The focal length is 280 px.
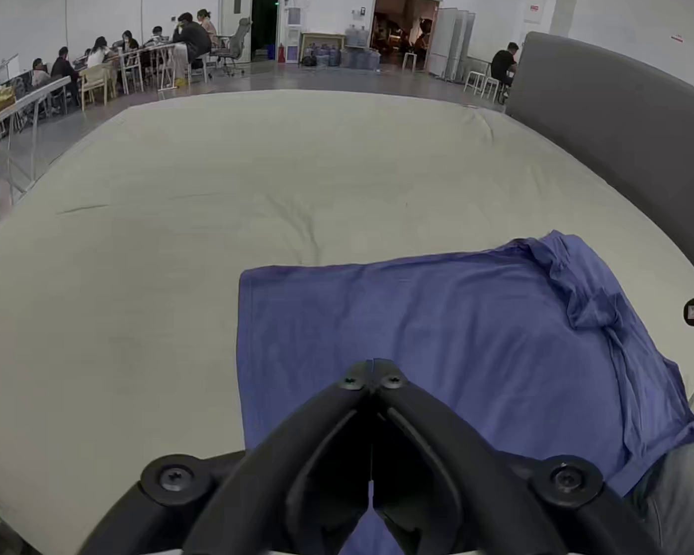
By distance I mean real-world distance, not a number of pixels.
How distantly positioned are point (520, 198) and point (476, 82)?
619.3 centimetres

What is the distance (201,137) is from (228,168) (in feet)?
0.81

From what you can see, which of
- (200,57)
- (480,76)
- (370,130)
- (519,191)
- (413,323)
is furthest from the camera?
(480,76)

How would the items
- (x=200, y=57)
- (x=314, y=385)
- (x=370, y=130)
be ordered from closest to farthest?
(x=314, y=385) < (x=370, y=130) < (x=200, y=57)

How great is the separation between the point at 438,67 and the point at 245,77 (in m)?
4.42

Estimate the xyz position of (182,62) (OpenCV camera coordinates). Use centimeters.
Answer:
(-260.2, -310.8, 297.1)

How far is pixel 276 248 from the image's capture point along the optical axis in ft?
1.25

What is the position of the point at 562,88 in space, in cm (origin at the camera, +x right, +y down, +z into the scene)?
(93.6, -79.3, 79.2)

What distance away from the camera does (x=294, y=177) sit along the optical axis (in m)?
0.51

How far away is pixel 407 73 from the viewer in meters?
5.32

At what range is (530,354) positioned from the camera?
0.28 metres

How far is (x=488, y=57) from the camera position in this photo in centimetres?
535.1

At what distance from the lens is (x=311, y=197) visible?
47.1 centimetres

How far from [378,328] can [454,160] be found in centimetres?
54.5

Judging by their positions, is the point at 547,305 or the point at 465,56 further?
the point at 465,56

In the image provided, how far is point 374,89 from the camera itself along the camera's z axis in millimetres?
3659

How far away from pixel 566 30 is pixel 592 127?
776.4cm

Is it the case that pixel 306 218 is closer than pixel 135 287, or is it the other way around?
pixel 135 287

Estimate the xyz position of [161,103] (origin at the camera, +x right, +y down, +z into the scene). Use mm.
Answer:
(-848, -730, 922)

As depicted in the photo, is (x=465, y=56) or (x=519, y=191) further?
(x=465, y=56)

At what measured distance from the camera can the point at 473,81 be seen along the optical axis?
5032 millimetres

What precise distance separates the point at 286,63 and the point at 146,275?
6682 mm

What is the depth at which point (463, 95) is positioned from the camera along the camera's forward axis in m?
4.25
